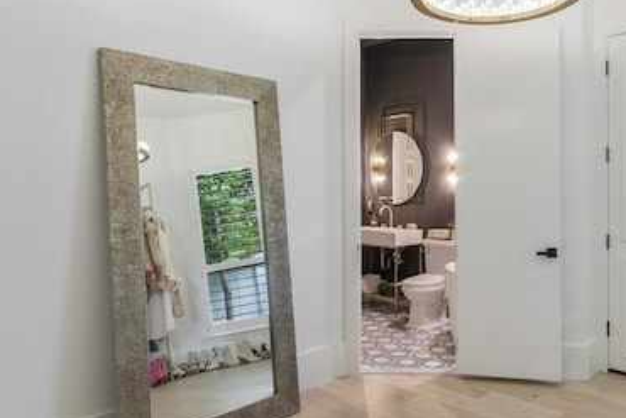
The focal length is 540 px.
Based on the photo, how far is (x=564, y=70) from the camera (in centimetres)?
348

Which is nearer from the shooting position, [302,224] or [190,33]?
[190,33]

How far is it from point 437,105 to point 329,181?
99.2 inches

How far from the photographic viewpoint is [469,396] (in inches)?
135

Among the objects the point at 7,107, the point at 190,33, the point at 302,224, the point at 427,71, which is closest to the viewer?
the point at 7,107

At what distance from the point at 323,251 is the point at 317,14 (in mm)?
1631

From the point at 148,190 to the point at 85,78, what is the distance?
0.61 metres

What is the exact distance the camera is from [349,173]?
151 inches

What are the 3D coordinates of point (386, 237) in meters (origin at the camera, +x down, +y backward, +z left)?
(0.29, -5.64, -0.79)

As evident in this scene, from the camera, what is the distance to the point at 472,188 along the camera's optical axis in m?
3.65

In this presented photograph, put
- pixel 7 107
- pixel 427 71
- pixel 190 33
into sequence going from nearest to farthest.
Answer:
pixel 7 107
pixel 190 33
pixel 427 71

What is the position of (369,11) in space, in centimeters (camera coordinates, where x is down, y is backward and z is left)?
(-141, -373, -41)

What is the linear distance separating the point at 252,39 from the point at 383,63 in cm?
331

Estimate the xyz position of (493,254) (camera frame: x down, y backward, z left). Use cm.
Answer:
(32, -363, -125)

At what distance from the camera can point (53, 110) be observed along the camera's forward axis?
8.65ft

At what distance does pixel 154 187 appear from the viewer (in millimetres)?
2915

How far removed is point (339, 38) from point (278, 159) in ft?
3.41

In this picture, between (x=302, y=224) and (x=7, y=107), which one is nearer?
(x=7, y=107)

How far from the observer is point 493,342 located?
365cm

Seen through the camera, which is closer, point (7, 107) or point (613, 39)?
point (7, 107)

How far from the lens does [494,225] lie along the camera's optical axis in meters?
3.61

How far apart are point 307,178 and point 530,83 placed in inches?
65.1

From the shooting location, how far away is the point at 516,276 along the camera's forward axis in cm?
357
